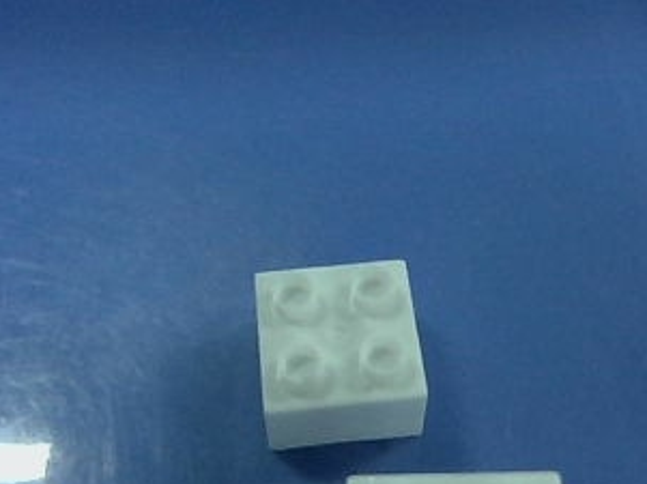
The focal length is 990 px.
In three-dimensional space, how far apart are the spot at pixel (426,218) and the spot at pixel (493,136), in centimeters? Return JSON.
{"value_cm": 3.2}
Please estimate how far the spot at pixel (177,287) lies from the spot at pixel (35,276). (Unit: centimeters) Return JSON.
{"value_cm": 3.2}
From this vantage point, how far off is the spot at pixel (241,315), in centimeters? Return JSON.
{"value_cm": 22.5}
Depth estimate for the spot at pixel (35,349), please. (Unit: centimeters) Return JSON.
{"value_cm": 22.1}
